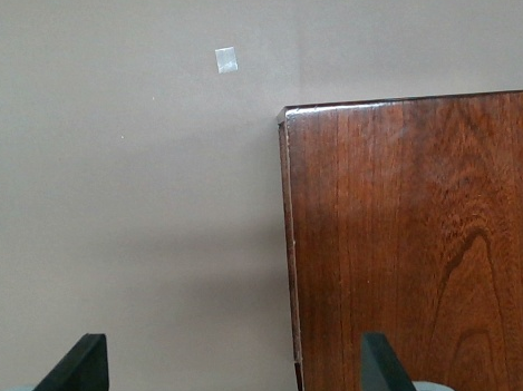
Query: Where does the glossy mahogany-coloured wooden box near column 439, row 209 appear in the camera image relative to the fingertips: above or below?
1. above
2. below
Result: 1
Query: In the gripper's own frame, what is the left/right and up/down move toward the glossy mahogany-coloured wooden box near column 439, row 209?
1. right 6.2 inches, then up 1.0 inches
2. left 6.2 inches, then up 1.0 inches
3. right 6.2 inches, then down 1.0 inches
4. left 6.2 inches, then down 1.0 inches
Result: 1
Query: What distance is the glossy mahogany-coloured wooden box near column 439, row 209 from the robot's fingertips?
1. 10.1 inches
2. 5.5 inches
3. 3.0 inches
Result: 1
